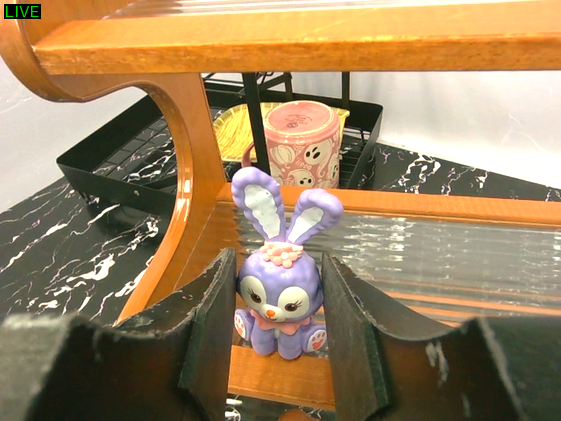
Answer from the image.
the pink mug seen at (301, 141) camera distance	33.7cm.
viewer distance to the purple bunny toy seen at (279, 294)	12.2cm.
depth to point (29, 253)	44.6cm.
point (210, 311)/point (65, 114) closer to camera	Point (210, 311).
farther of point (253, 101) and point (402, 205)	Point (253, 101).
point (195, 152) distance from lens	21.1cm.
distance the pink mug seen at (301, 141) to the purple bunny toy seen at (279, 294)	23.7cm.
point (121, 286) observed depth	39.6cm.
